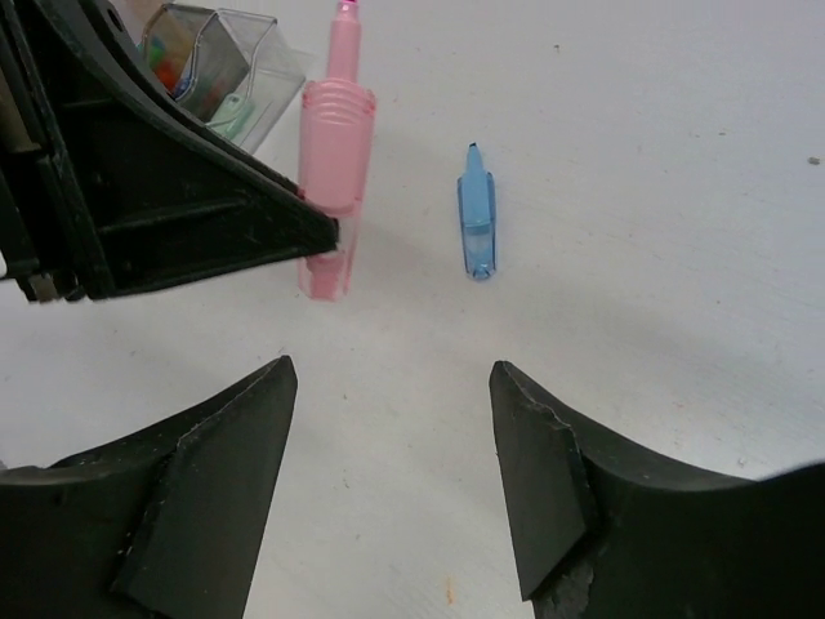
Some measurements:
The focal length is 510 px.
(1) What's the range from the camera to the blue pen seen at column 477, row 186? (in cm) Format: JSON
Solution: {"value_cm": 36.7}
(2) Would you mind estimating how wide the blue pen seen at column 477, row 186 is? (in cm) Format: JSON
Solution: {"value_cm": 2.6}
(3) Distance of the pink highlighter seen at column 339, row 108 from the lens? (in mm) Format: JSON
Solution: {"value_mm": 181}
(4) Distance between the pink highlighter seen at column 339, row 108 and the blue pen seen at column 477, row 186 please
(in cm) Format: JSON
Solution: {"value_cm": 20.1}
